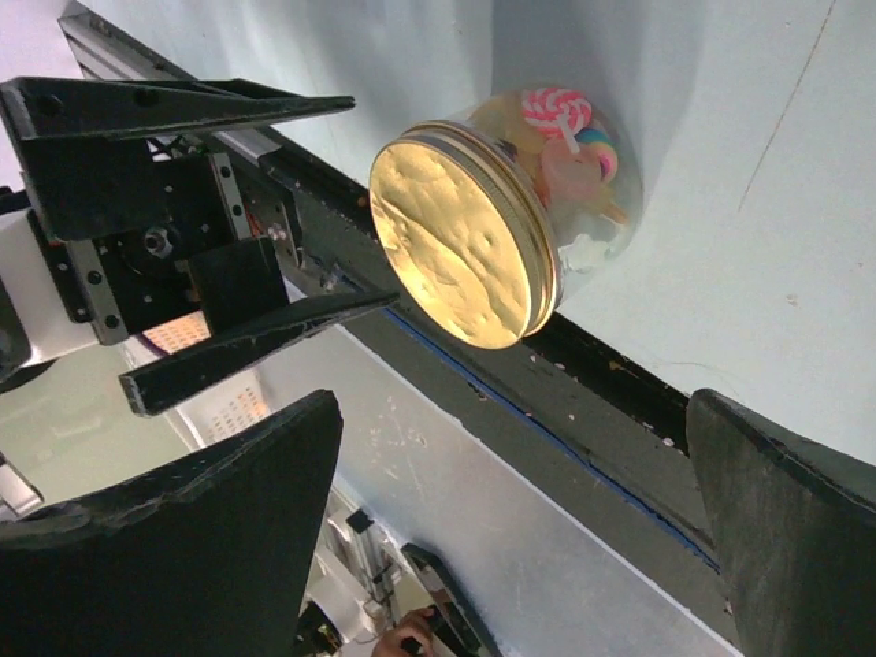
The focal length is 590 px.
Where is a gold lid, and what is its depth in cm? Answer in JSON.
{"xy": [459, 215], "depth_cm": 19.3}
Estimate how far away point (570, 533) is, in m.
0.39
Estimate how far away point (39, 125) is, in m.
0.22
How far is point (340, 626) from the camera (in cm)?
95.3
